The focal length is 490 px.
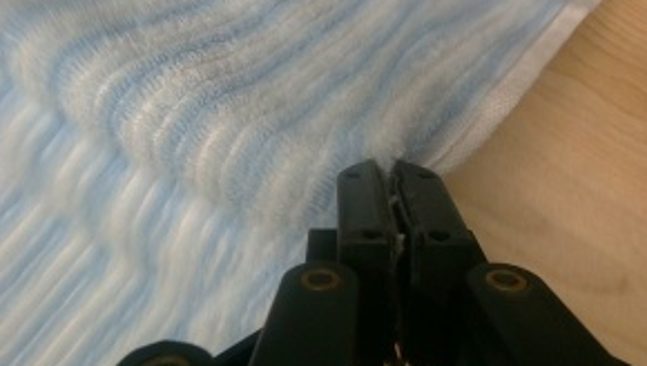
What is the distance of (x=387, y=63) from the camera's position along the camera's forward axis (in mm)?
171

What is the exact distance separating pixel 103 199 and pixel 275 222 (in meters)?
0.062

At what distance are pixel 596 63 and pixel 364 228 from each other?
144mm

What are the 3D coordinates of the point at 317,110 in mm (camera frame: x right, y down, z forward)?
(-2, -25, 168)

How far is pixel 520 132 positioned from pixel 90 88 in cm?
15.4

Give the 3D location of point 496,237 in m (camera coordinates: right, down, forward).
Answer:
(0.061, 0.019, 0.169)

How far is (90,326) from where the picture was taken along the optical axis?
0.167 meters

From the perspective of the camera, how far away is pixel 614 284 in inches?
6.50

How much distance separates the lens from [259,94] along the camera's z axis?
0.169 meters

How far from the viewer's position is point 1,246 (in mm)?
174

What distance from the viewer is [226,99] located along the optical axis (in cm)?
16.8

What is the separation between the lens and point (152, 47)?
17.1cm

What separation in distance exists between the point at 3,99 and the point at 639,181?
232mm

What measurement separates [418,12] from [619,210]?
0.331ft

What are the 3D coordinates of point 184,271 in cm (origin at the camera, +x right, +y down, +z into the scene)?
(-4.8, 3.0, 16.7)

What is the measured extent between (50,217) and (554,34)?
193 millimetres

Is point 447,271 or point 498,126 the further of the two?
point 498,126

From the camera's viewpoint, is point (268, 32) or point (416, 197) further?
point (268, 32)

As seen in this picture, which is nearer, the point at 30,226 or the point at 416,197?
the point at 416,197

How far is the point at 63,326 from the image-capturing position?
0.550 ft

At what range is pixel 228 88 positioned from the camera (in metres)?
0.169
